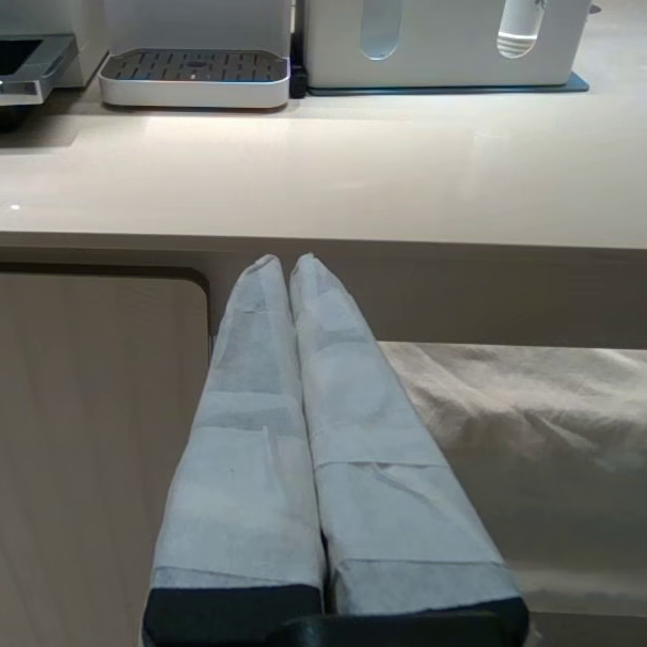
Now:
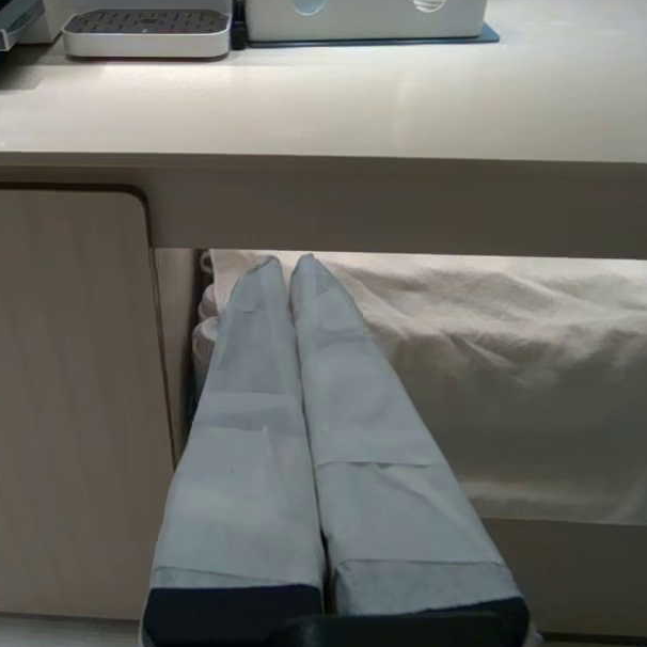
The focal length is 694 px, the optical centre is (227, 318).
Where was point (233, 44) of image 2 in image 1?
[292, 92]
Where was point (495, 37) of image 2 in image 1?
[584, 86]
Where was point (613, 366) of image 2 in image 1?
out of view
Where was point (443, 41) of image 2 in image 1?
[525, 89]
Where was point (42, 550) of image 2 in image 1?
[61, 638]
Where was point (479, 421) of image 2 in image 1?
[553, 505]
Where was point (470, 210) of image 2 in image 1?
[589, 303]
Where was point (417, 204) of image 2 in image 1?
[529, 296]
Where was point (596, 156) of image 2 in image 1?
out of view
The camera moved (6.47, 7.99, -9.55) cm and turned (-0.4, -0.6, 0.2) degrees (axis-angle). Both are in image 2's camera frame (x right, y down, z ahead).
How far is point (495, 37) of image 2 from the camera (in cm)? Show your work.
Match in image 1: (584, 86)
Lens distortion: small
Without the rotation = (584, 86) rotated by (0.4, 0.6, -0.2) degrees = (593, 78)
Parallax in x = 593 - 495 = 98 px
Pixels from centre = 593 - 227 = 366 px
Depth = (focal length × move right - pixels from centre × move ahead) / parallax = (694 × 6.47 - 366 × (-9.55)) / 98 = (4490.18 - (-3495.3)) / 98 = 7985.48 / 98 = 81.5 cm
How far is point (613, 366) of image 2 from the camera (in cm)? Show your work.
Match in image 1: out of view, so can't triangulate
Estimated depth ≈ 86.8 cm
